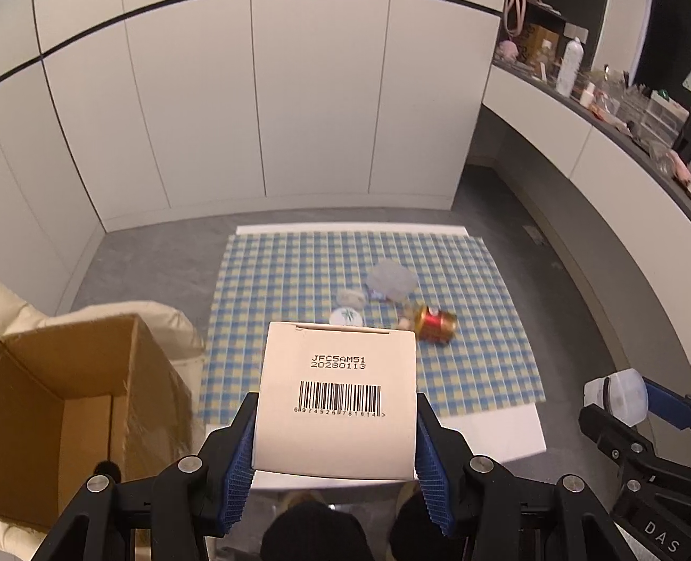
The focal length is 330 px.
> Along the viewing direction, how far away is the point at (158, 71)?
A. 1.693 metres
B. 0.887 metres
B.
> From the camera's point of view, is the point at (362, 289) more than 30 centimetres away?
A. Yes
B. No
A.
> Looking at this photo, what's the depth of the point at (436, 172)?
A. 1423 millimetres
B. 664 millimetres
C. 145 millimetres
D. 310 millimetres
A.
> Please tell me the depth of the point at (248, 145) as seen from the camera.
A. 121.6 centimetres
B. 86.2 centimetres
A.
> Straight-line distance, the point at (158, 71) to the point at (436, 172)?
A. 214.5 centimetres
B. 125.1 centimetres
B.
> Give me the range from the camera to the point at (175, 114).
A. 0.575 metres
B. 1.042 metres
B.
